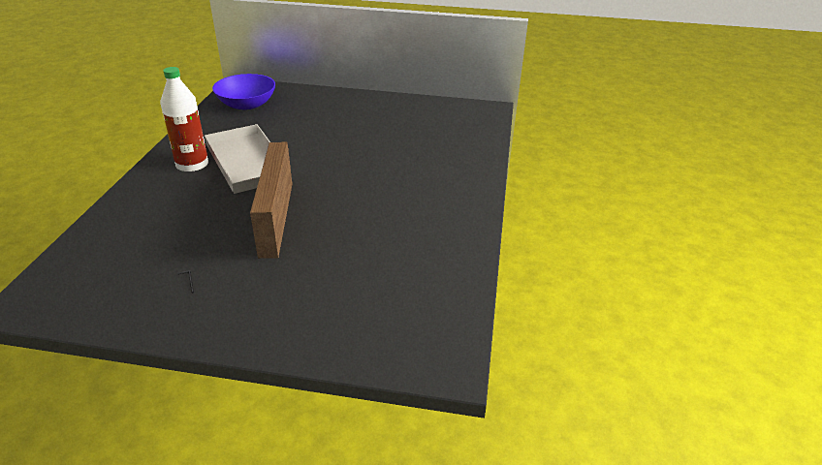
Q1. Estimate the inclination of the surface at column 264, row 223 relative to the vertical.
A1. Roughly 0°

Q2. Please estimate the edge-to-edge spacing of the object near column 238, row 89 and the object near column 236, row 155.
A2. Roughly 98 millimetres

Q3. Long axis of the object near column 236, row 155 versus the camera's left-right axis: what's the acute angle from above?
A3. Roughly 62°

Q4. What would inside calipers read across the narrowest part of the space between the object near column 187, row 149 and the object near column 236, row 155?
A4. Roughly 14 millimetres

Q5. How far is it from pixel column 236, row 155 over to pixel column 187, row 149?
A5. Roughly 116 millimetres

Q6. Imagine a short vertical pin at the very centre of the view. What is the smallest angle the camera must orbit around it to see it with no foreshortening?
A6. Roughly 37°

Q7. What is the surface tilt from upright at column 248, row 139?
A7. Roughly 88°

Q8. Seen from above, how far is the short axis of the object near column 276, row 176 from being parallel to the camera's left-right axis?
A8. Roughly 4°

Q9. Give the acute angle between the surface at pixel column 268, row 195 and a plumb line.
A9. Roughly 89°

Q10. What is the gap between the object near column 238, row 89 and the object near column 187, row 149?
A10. Roughly 199 millimetres

